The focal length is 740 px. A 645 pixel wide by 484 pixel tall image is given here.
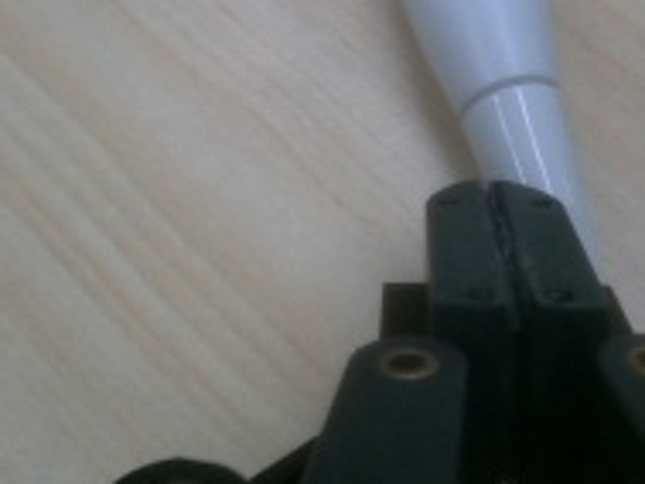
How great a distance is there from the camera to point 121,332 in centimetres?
12.0

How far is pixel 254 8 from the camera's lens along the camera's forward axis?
136 millimetres

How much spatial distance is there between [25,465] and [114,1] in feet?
0.26

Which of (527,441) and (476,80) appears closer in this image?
(527,441)

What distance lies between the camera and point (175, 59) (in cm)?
13.4

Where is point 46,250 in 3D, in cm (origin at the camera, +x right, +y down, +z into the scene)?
(-4.3, 0.1, 12.5)

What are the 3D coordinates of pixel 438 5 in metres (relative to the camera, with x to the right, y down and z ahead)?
(0.019, -0.040, 0.121)

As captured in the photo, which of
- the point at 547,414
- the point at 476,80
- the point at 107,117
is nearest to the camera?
the point at 547,414

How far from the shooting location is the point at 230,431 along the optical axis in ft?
0.37

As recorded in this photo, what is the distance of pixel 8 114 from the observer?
0.13m

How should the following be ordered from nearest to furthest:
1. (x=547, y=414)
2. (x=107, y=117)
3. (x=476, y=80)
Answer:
1. (x=547, y=414)
2. (x=476, y=80)
3. (x=107, y=117)

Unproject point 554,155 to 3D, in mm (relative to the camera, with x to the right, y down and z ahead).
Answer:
(31, -11, 94)

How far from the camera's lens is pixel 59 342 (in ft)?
0.39

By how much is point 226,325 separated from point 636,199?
7.0 cm

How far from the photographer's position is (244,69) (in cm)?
13.3

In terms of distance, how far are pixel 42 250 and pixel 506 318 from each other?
0.267ft

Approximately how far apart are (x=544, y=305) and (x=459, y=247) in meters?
0.01

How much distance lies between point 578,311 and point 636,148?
6.2cm

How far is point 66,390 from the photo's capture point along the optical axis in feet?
0.39

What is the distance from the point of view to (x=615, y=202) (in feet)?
0.39

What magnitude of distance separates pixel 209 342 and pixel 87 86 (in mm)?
51

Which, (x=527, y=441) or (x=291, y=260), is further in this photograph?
(x=291, y=260)
